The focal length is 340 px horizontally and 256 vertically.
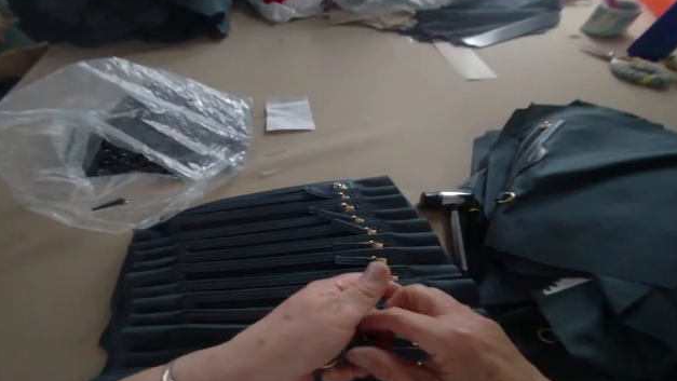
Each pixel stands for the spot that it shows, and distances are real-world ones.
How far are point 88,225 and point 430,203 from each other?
40.8 centimetres

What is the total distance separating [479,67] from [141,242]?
2.322 ft

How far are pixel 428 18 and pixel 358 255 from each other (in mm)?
783

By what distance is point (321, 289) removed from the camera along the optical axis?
8.41 inches

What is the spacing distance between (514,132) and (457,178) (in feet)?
0.385

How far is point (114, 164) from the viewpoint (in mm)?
465

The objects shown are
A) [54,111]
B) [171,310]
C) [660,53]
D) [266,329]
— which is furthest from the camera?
[660,53]

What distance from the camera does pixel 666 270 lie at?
0.283 m

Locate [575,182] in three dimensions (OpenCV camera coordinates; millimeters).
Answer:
(242, -7, 378)

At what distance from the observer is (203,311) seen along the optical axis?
26.8cm

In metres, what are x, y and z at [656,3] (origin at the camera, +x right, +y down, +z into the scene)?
(0.722, -0.557, 0.935)

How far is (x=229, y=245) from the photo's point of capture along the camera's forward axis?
1.077ft

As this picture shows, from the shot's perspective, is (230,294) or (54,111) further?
(54,111)

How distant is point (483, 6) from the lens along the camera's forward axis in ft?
2.873

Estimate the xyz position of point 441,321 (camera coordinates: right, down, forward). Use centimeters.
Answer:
(6.0, 10.3, 19.3)

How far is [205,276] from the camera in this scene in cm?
30.0

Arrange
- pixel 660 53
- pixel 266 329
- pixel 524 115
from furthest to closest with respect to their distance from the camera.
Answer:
pixel 660 53 → pixel 524 115 → pixel 266 329

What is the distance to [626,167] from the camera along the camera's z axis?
1.287 ft

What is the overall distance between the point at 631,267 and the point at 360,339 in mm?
241

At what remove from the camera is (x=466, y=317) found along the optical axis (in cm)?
20.0

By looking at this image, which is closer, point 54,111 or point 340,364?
point 340,364

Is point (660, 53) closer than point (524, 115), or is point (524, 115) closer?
point (524, 115)

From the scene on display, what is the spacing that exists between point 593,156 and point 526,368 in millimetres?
341
